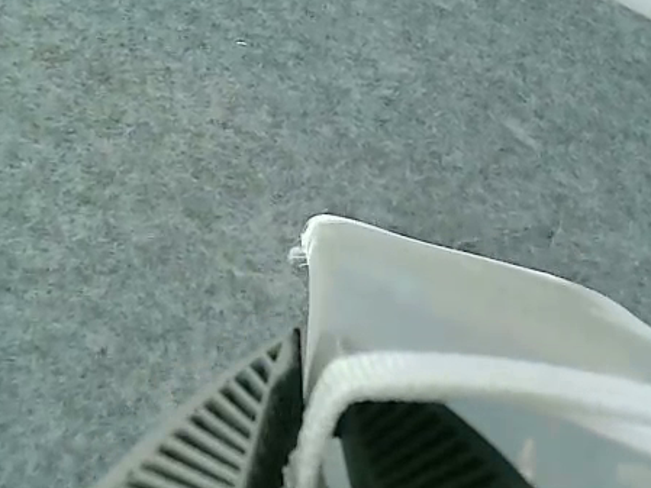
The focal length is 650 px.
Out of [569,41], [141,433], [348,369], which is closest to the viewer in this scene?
[348,369]

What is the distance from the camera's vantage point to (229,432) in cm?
10.3

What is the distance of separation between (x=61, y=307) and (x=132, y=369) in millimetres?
36

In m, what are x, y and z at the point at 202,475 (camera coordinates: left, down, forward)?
(0.018, 0.033, 0.094)

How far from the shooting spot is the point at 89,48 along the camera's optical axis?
0.301m

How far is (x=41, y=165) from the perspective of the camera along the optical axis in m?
0.277

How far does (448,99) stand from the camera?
12.54 inches

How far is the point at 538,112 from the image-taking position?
32.3 cm

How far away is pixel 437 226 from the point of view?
0.291 metres

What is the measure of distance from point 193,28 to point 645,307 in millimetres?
244

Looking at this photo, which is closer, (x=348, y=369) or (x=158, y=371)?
(x=348, y=369)

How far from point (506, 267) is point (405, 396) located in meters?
0.176

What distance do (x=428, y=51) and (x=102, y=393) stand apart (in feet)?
0.714

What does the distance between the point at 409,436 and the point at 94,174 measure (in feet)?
0.700

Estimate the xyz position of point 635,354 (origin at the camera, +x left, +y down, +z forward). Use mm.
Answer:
(-130, 46, 265)

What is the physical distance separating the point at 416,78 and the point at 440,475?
0.256 m

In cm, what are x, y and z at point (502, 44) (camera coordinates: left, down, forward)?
(-9.1, -10.2, 33.6)

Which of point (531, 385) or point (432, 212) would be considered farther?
point (432, 212)

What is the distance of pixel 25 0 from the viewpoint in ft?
1.005

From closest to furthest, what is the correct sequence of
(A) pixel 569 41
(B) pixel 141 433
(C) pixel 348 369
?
(C) pixel 348 369, (B) pixel 141 433, (A) pixel 569 41

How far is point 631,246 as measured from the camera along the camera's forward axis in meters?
0.300

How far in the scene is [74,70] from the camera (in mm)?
296
